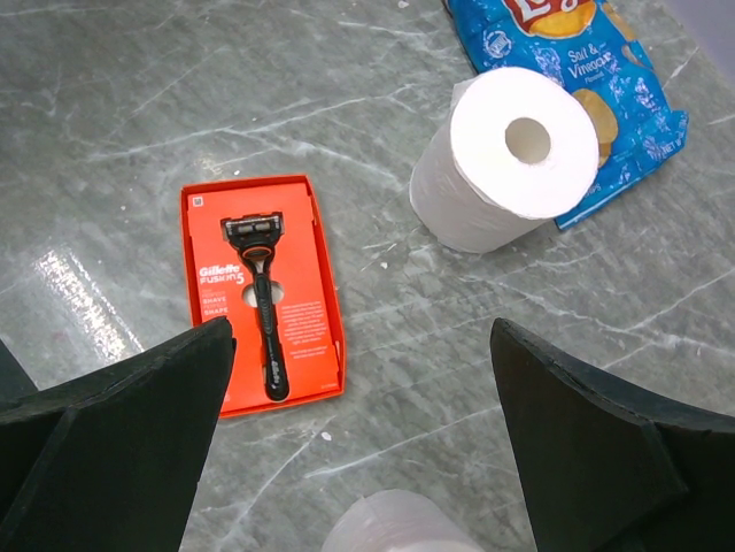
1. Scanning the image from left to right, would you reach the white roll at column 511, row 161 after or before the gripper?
after
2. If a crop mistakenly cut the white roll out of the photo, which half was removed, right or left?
right
